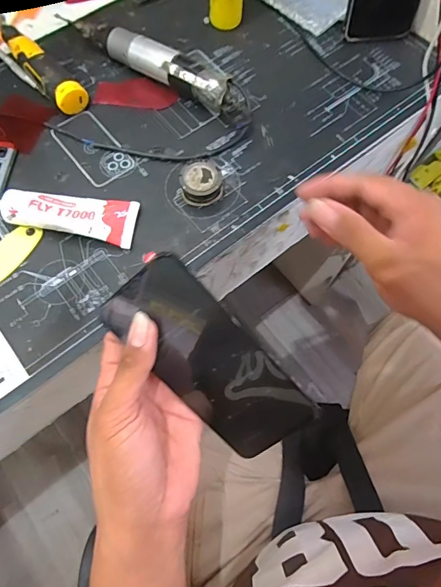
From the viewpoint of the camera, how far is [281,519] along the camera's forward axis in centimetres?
45.6

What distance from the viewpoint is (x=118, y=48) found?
41.9 centimetres

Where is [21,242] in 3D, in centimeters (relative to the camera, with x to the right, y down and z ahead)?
(-18.1, -4.7, 36.9)

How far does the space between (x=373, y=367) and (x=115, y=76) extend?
1.673 ft

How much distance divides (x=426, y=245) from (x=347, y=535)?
9.68 inches

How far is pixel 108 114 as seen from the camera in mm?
420

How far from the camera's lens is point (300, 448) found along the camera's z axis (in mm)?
578

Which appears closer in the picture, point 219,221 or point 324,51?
point 219,221

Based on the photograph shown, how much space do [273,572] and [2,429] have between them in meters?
0.249

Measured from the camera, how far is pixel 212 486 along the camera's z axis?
0.473 m

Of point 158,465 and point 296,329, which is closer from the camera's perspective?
point 158,465

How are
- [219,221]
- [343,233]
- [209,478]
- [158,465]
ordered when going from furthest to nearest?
1. [209,478]
2. [219,221]
3. [343,233]
4. [158,465]

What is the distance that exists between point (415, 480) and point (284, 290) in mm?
743

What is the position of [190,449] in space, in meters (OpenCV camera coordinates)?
(-0.021, 0.108, 0.281)

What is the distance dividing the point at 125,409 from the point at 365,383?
44.2 cm

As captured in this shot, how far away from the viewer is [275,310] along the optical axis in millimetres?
1158

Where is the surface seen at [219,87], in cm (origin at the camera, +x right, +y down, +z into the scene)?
(-0.1, -19.7, 38.8)

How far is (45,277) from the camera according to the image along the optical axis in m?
0.357

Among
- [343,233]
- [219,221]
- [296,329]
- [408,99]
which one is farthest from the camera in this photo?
[296,329]

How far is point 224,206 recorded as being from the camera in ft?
1.263

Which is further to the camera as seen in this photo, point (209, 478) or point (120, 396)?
point (209, 478)

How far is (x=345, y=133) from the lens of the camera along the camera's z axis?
41.7 cm
